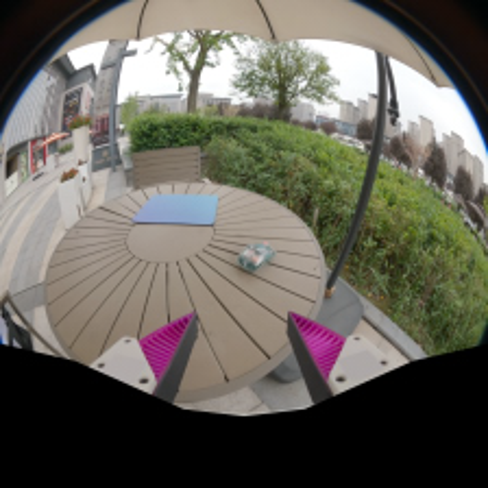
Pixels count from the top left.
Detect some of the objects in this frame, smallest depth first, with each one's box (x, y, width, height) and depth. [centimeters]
1. blue rectangular mat: [133, 194, 85, 30]; 58.4 cm
2. brown slatted bench: [133, 146, 67, 44]; 113.2 cm

